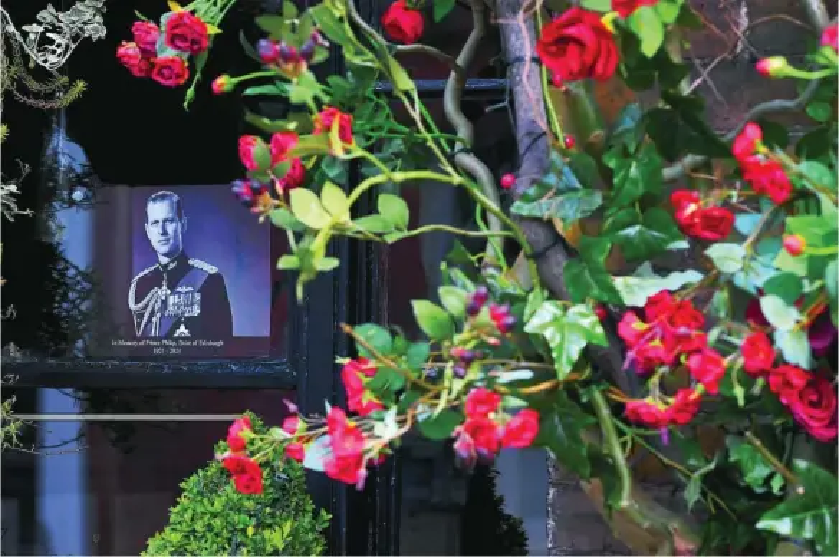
### Give me the depth of the ivy leaf at (565, 434). (Unit: m)
1.21

### Estimate the ivy leaf at (565, 434)'s real width, not how big it looks in the image. (Unit: m)
0.06

### Would the red rose at (578, 46) make it through a 0.03 m-wide passage? Reply YES or NO.
NO

### Could you tell me how long the green leaf at (652, 286) is in the real world? (Unit: m)
0.08

### Tell me how long the ivy leaf at (565, 434) is, end to end. (Unit: m)
0.08

### What would you say the width of the flower cluster at (164, 48) is? (Unit: m)
0.10

